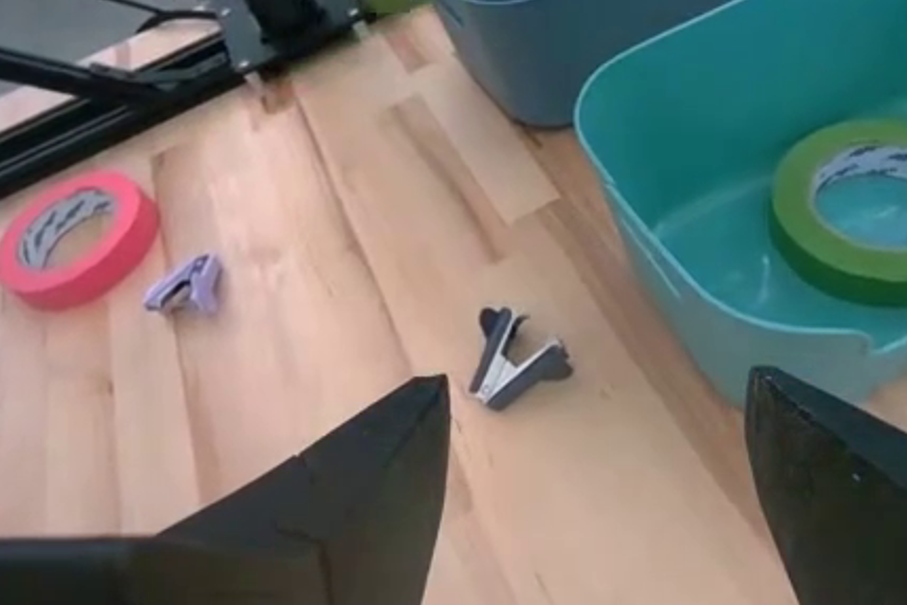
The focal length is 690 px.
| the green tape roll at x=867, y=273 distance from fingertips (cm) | 29.0 |
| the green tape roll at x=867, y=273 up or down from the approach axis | down |
